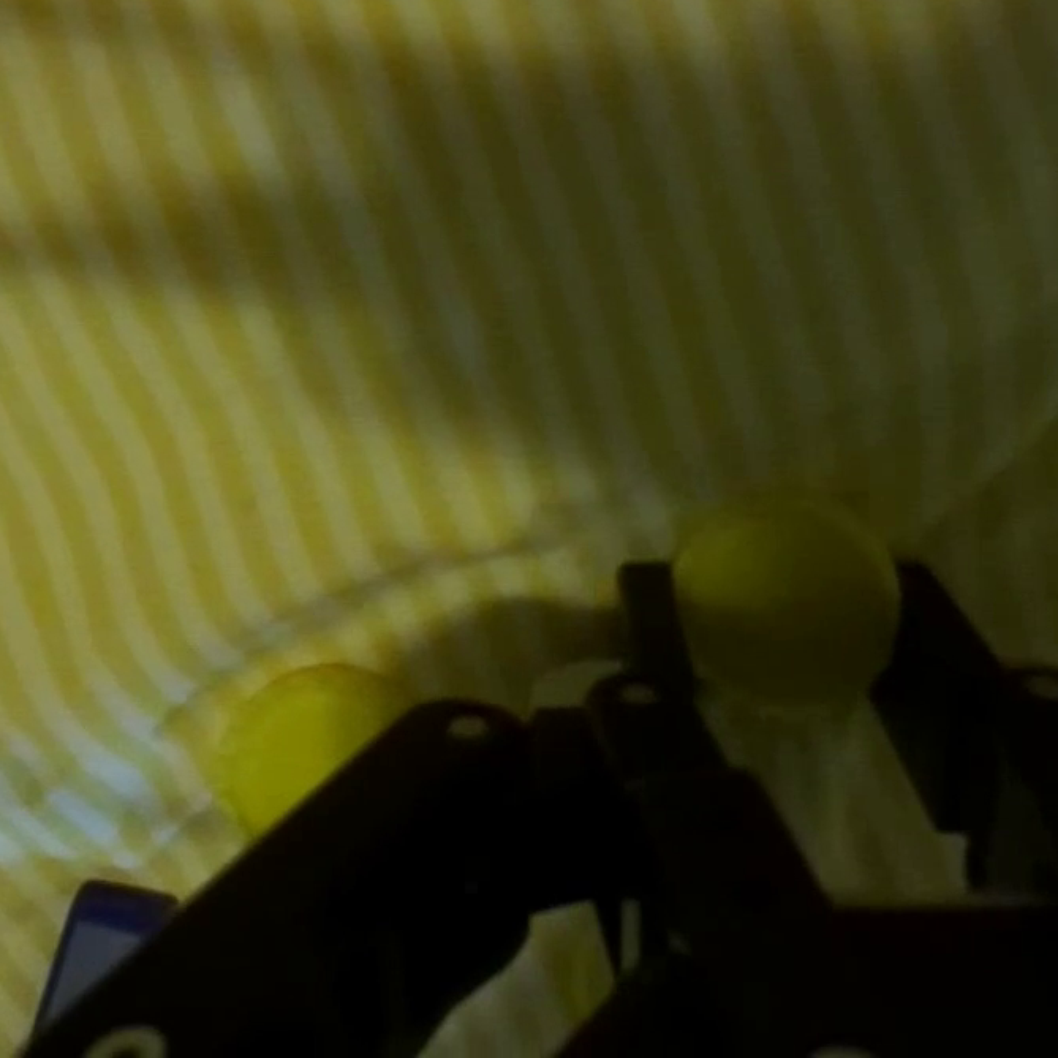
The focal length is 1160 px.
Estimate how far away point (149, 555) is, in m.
0.159
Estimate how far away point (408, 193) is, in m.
0.146
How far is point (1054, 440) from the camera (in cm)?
15.0
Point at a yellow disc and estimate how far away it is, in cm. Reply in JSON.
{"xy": [780, 565], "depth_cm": 15.1}
